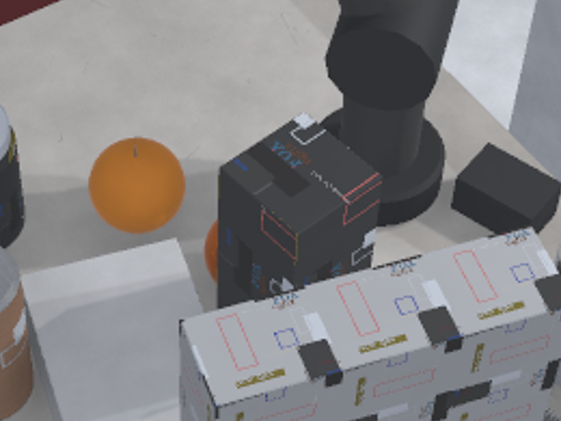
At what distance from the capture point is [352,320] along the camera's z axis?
85.4 centimetres

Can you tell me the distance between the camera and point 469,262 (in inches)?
34.66

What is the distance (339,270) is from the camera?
41.66 inches

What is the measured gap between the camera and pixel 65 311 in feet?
3.657

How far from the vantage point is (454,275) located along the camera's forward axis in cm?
87.5
